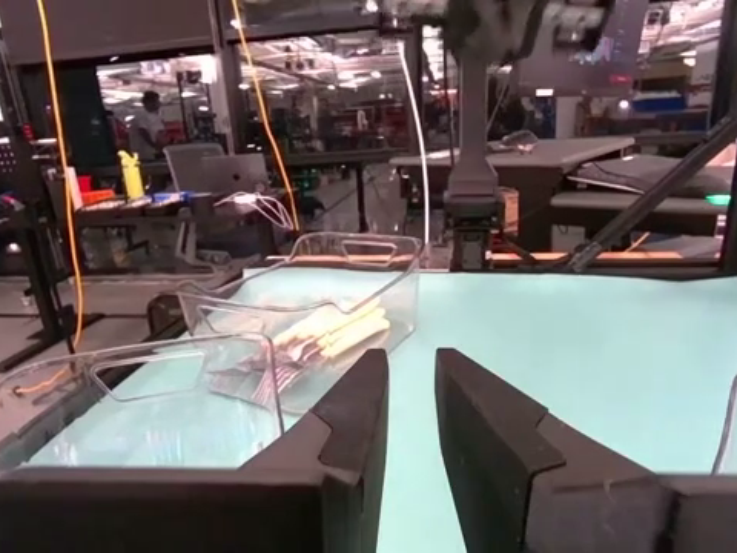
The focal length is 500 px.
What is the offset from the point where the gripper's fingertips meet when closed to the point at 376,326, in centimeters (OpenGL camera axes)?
(0.1, -3.9, -48.1)

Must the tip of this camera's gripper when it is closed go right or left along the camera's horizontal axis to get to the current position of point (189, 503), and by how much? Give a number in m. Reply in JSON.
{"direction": "left", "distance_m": 0.021}

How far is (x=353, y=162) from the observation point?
3.58 metres

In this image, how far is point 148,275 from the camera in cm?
360.0

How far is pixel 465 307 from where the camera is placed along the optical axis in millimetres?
648

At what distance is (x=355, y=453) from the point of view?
6.1 centimetres

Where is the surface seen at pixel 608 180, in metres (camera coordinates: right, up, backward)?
(0.506, 0.202, -1.049)

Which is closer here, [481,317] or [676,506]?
[676,506]

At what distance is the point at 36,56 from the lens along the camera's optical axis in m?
2.85

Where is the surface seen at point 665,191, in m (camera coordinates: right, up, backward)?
(0.408, 0.117, -0.683)

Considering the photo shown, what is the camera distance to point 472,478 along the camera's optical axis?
0.08 meters

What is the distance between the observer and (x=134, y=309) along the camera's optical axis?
316.3cm

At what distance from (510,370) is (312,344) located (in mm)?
208

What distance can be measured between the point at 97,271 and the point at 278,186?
177.5cm

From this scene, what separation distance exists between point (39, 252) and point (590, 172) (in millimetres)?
2655

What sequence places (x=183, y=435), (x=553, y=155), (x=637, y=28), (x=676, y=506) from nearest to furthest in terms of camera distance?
(x=676, y=506), (x=183, y=435), (x=553, y=155), (x=637, y=28)

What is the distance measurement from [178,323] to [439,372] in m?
0.59

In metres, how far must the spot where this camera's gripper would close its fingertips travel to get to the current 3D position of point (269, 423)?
0.35

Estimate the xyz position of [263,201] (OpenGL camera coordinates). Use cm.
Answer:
(-47.1, 33.3, -222.5)

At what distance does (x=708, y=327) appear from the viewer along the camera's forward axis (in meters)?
0.55

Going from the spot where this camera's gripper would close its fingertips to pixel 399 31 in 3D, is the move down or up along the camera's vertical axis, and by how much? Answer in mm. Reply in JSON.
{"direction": "up", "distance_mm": 223}

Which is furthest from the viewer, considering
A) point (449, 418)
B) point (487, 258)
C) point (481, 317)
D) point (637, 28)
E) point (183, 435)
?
point (637, 28)

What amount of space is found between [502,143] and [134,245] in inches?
118.98

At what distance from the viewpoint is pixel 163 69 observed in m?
3.21

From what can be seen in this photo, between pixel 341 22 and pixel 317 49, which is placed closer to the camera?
pixel 341 22

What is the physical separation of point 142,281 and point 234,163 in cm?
168.0

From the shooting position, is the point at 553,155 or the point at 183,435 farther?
the point at 553,155
